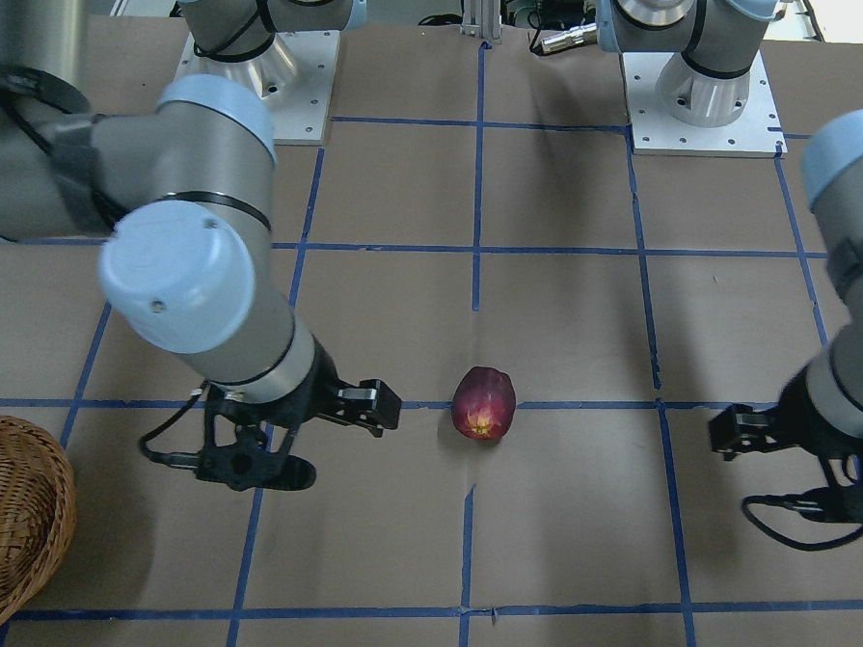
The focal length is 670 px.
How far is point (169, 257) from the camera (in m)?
0.366
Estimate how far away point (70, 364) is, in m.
0.855
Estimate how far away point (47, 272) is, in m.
0.916
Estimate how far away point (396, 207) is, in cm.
99.7
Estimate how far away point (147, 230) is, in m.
0.375
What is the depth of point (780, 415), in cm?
53.8
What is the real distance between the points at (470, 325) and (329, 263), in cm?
22.3
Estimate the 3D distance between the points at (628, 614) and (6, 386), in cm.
80.2
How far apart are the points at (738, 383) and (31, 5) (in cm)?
80.7
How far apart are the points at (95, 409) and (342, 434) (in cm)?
30.5
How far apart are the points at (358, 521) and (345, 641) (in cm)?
12.5
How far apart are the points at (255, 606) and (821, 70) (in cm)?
120.1
